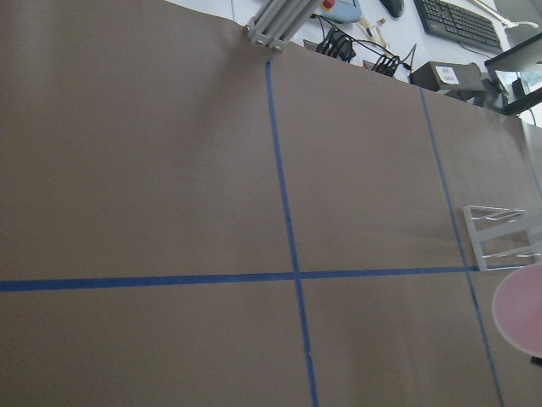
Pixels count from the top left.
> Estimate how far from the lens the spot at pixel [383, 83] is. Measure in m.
I'd estimate 0.801 m.
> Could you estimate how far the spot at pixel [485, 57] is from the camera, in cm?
133.3 cm, roughly.
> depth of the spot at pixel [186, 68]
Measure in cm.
About 56.1 cm.
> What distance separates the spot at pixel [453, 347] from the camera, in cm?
Its depth is about 66.6 cm.
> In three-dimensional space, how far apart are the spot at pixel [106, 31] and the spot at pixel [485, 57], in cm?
Close to 127.0 cm.
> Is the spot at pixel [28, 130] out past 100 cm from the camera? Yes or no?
no
